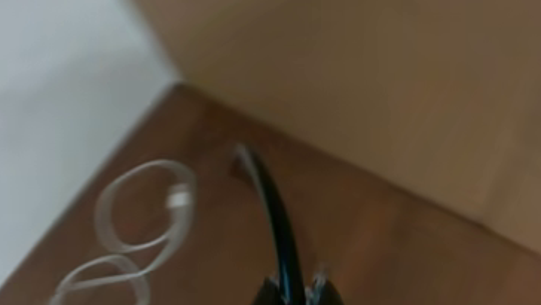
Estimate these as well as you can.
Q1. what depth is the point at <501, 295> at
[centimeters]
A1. roughly 42.4 cm

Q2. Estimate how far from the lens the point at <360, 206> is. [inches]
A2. roughly 19.6 in

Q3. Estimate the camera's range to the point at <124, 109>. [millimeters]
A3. roughly 589 mm

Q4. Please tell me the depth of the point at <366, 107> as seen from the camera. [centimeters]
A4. roughly 41.2 cm

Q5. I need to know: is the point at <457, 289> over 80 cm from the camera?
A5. no

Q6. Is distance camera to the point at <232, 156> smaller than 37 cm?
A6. no

